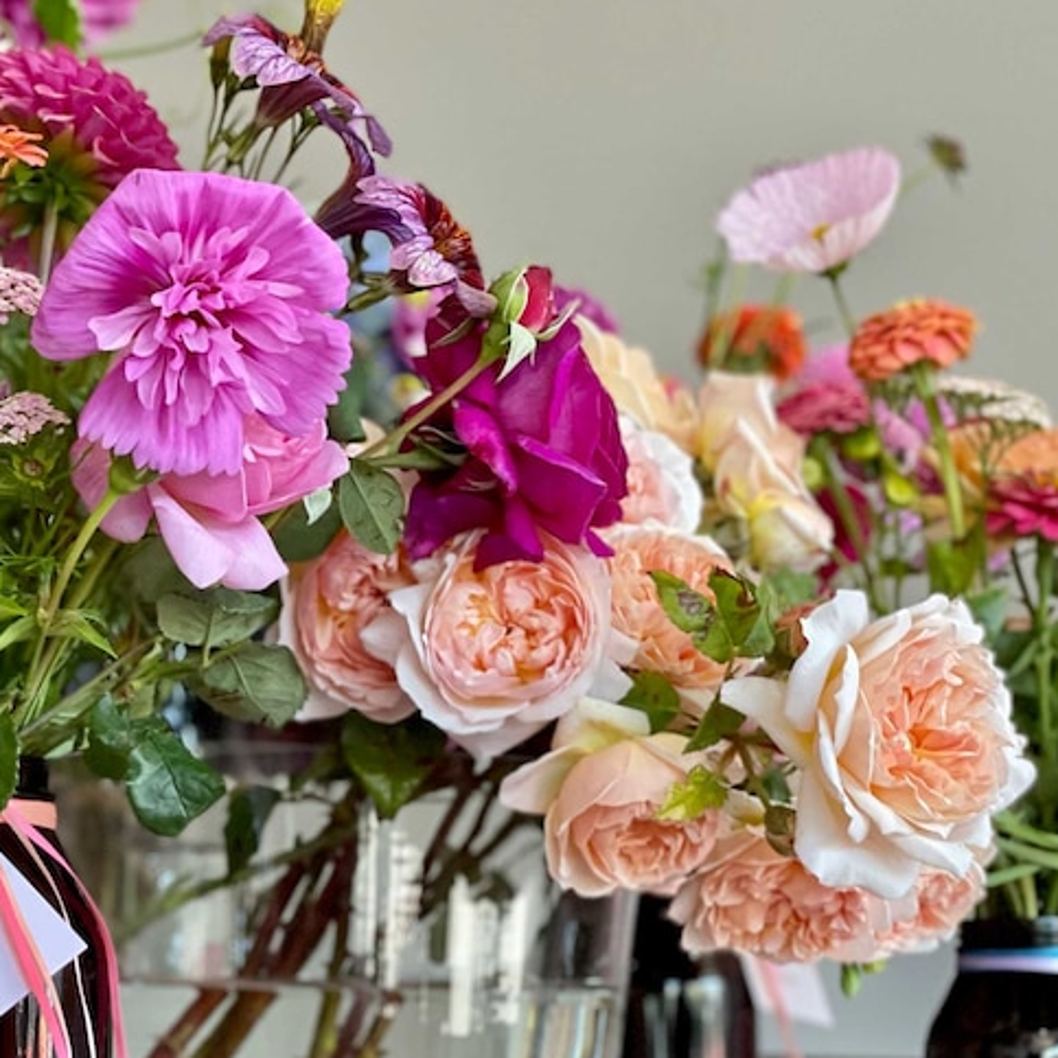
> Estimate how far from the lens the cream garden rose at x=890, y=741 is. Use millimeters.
Looks like 760mm.
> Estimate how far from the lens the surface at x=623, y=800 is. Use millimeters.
Looks like 790mm.
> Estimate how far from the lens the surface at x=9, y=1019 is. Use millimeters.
Looks like 738mm.
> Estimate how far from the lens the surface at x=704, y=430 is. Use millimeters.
Looks like 973mm.
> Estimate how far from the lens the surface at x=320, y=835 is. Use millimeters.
Looks like 957mm.
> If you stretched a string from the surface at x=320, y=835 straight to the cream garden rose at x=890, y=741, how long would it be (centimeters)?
25.0cm or so.
